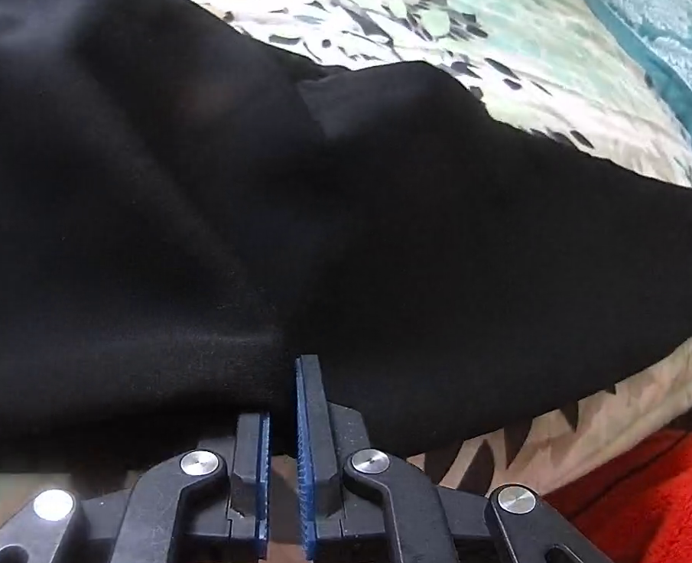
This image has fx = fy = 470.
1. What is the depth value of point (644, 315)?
0.260 meters.
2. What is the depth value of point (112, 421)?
0.114 meters.
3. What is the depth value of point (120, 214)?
0.134 meters.
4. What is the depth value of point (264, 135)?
0.172 meters.
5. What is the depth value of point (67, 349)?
0.115 meters.
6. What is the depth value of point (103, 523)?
0.063 meters.
